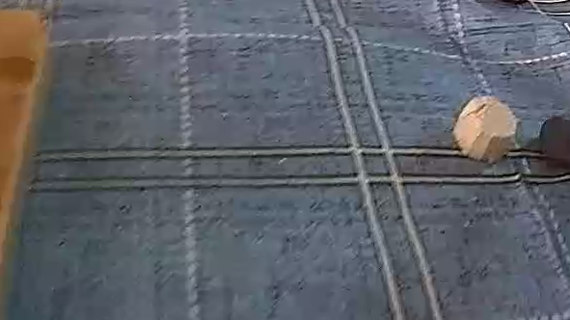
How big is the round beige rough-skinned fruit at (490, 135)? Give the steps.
Physical size ≈ 2.9 cm
Edge pixels: (462, 107), (507, 152)
Size in pixels = √((507 - 462)² + (152 - 107)²) = 64 px
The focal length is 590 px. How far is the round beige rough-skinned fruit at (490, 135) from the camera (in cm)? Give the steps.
Depth = focal length × physical size / size in pixels = 590 × 2.9 / 64 = 26.7 cm
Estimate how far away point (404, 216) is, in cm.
23.7
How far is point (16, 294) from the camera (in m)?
0.187
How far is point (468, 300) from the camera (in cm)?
21.5
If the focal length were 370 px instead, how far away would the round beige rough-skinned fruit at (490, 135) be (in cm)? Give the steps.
Depth = focal length × physical size / size in pixels = 370 × 2.9 / 64 = 16.8 cm
